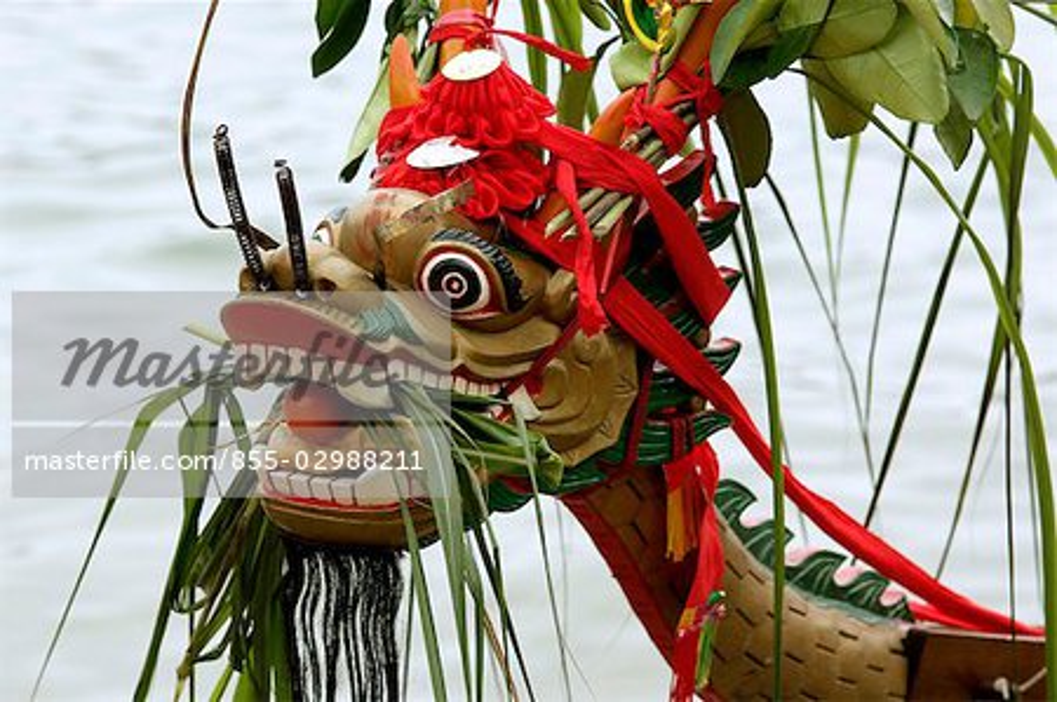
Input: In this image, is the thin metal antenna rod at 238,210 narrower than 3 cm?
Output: Yes.
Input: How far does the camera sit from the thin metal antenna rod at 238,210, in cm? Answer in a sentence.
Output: It's roughly 364 cm from the lens.
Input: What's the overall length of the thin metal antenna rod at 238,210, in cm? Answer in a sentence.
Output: I'd put the thin metal antenna rod at 238,210 at 17 cm.
